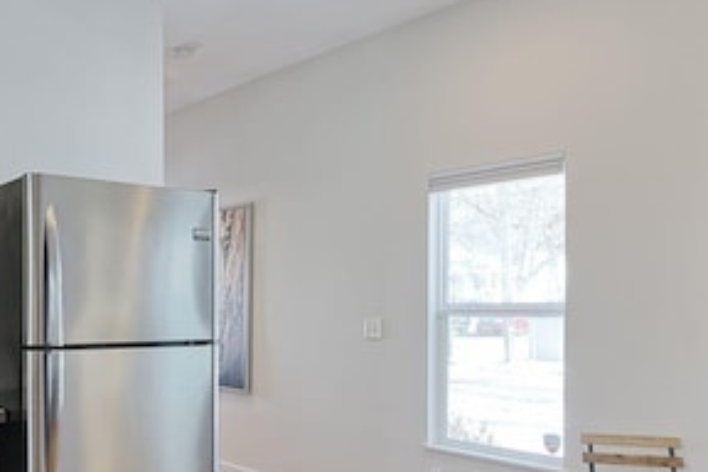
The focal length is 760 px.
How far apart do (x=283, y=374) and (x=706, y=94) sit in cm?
302

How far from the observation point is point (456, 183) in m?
4.44

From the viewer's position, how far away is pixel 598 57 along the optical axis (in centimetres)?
394

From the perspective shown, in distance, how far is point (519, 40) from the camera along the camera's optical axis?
13.8 ft

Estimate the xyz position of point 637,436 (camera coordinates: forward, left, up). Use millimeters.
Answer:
(3614, -1227, -908)

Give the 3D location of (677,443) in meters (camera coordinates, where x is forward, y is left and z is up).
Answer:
(3.47, -1.33, -0.90)

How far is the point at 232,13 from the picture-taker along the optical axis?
4.47 m

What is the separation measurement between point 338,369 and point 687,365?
6.82ft

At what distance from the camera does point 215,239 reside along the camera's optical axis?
114 inches

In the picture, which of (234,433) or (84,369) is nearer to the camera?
(84,369)

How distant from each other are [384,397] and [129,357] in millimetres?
2365

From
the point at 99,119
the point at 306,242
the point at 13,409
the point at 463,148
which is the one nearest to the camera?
the point at 13,409

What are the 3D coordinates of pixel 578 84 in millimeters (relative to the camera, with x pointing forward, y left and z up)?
(3990, -1023, 697)

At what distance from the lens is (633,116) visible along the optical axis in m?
3.81

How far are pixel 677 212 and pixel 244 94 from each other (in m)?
3.26

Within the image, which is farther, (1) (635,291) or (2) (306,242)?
(2) (306,242)

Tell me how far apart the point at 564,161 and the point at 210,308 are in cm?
203

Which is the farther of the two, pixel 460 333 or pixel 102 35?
pixel 460 333

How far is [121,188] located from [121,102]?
1044 millimetres

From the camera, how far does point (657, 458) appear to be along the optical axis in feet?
11.2

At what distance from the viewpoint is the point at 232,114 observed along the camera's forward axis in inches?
233

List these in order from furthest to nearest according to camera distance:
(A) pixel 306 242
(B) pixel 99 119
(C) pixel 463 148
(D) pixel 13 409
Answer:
1. (A) pixel 306 242
2. (C) pixel 463 148
3. (B) pixel 99 119
4. (D) pixel 13 409

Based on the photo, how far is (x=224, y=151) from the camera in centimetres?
596
